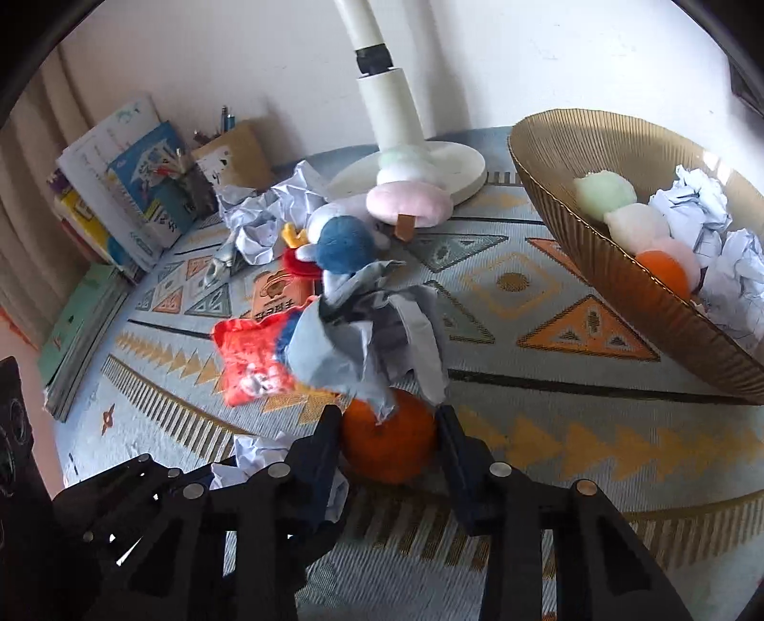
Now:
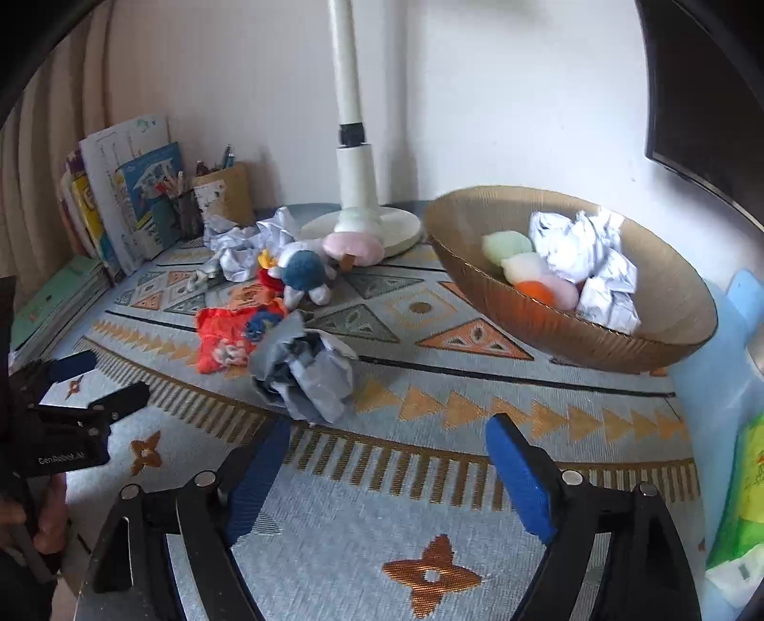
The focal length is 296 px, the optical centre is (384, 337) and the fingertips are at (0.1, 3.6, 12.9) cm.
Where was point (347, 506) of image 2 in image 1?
[442, 593]
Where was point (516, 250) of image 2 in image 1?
[621, 201]
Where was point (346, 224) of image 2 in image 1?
[392, 170]
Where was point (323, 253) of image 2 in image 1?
[368, 217]
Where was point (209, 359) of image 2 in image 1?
[237, 391]
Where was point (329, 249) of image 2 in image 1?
[375, 211]
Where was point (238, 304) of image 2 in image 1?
[265, 303]
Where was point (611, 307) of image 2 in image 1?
[738, 299]
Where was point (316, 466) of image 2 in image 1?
[401, 543]
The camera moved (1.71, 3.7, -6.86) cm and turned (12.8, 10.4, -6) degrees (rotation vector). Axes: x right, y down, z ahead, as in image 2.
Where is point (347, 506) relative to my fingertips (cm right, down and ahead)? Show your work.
Same point in image 1: (442, 593)
Lens distortion: too large to triangulate
Depth ≈ 13.2 cm
Right of the camera ≈ -1.9 cm
Down from the camera ≈ 8.6 cm
Offset = (right, down, depth) - fingertips = (-1.9, 8.6, 13.2) - (0.1, 3.6, 12.9) = (-2.0, 5.0, 0.3) cm
Is that point where the fingertips would close? no
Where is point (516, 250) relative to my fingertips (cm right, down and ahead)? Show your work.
Same point in image 1: (621, 201)
Lens distortion: too large to triangulate
Depth ≈ 25.1 cm
Right of the camera ≈ 12.5 cm
Down from the camera ≈ -8.2 cm
Offset = (right, down, depth) - fingertips = (12.5, -8.2, 25.1) - (0.1, 3.6, 12.9) = (12.4, -11.8, 12.2) cm
Is that point where the fingertips would close? no
